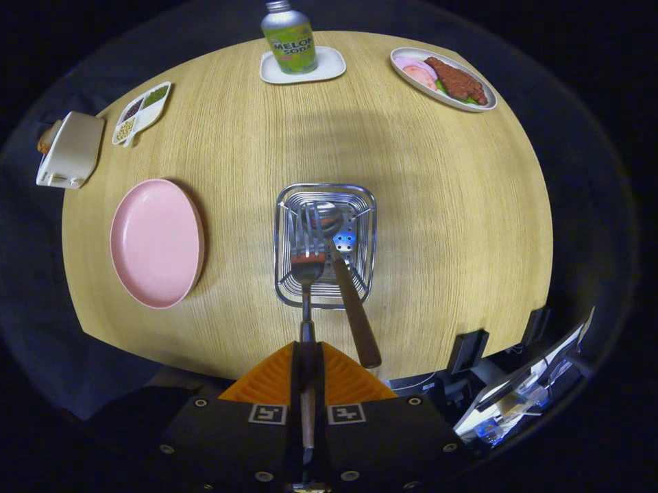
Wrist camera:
distance camera the table at column 446, row 206
A. 626 millimeters
B. 402 millimeters
C. 258 millimeters
Answer: C.
So how far is the table at column 446, row 206 from the spot at pixel column 369, row 143?
A. 73 millimeters
B. 133 millimeters
Answer: B.
Looking at this photo, what's the depth of the plate at column 157, row 243?
A. 265 millimeters
B. 129 millimeters
Answer: A.
i need the depth for the spot at pixel column 369, row 143
A. 256 millimeters
B. 123 millimeters
C. 531 millimeters
Answer: A.
Of the two, the spot at pixel column 217, row 347 and the spot at pixel column 336, row 395, which is closest to the camera?
A. the spot at pixel column 336, row 395
B. the spot at pixel column 217, row 347
Answer: A.
Depth of the spot at pixel column 303, row 173 from the viewer?
A. 1251 millimeters
B. 571 millimeters
C. 260 millimeters
Answer: C.
How far are the plate at column 157, row 243 and the spot at pixel column 258, row 194 from each other?
A. 302 millimeters
B. 179 millimeters
Answer: B.
Give me the range from the camera to the spot at pixel column 468, row 281.
A. 744 millimeters
B. 442 millimeters
C. 263 millimeters
D. 156 millimeters
Answer: C.
